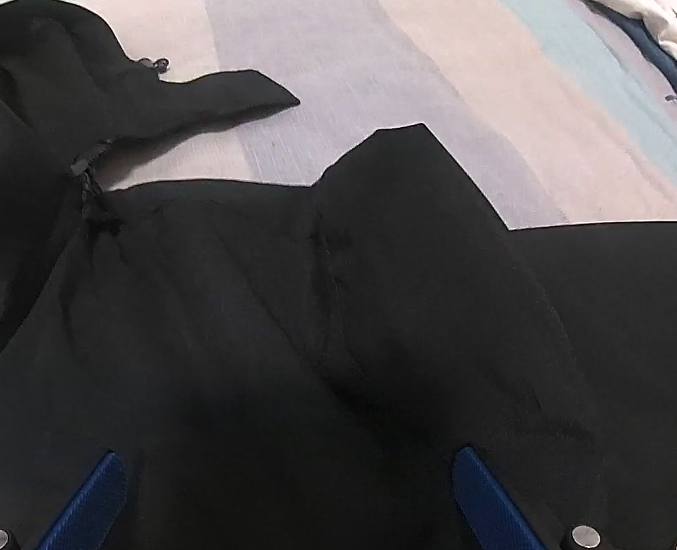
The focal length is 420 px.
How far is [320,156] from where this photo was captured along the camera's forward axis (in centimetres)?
18.5

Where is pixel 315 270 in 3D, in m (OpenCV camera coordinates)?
(-0.008, -0.002, 0.142)

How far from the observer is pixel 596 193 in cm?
18.5

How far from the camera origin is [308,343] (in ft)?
0.42

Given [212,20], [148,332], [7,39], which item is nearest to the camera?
[148,332]

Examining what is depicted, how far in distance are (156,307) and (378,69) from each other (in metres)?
0.19

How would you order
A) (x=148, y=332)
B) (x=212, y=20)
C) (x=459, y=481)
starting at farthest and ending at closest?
(x=212, y=20), (x=148, y=332), (x=459, y=481)

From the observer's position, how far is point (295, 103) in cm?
20.5

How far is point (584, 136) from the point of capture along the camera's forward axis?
0.713 ft

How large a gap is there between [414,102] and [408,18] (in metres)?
0.13

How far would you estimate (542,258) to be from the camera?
0.16 m

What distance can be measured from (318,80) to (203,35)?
0.10 meters

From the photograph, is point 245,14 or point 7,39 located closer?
point 7,39

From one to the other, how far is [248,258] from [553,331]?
0.10 meters

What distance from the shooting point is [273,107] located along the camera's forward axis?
8.00 inches

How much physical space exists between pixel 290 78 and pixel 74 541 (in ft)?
0.76

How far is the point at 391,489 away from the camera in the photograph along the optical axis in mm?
110

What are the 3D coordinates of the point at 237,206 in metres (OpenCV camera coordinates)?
(-0.037, -0.026, 0.151)

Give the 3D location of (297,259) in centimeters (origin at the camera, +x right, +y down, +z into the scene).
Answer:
(-1.4, -0.5, 14.3)

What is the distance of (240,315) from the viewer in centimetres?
12.9

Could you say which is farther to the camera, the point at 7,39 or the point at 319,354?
the point at 7,39

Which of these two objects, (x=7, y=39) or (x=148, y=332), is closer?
(x=148, y=332)

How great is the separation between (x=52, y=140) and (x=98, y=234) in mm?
54
